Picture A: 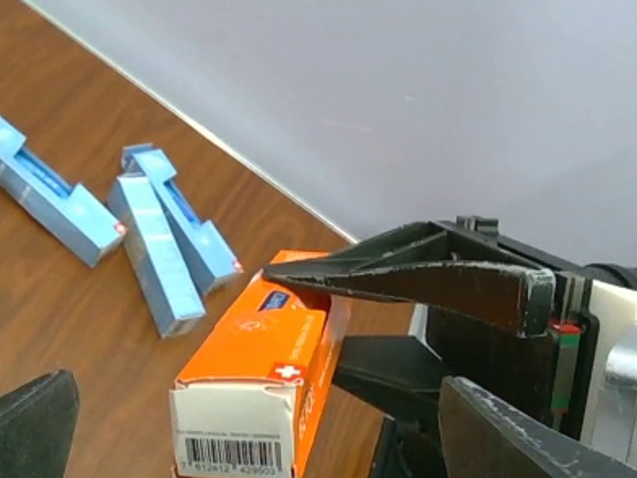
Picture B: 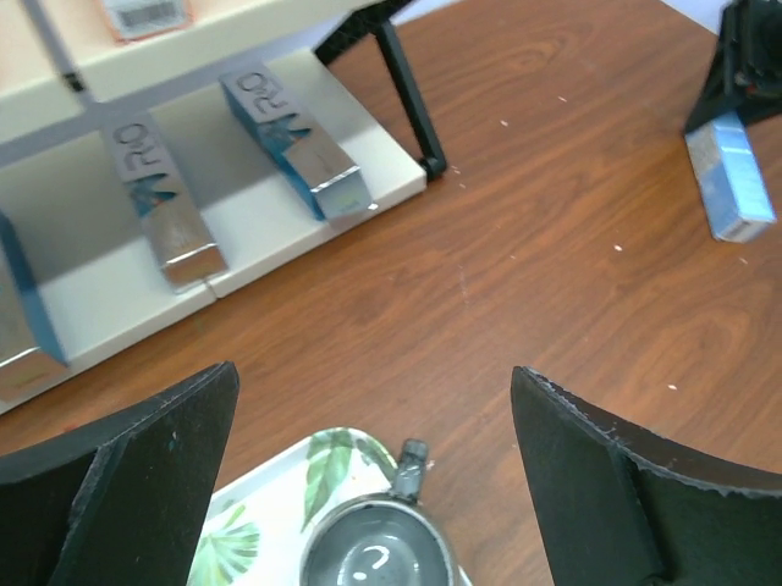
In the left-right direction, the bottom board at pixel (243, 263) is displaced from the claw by 0.126 m to the left.
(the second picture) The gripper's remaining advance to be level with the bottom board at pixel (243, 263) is 0.219 m.
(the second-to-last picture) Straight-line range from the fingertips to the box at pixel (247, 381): 0.026 m.
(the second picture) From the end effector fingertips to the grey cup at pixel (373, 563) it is 0.230 m.
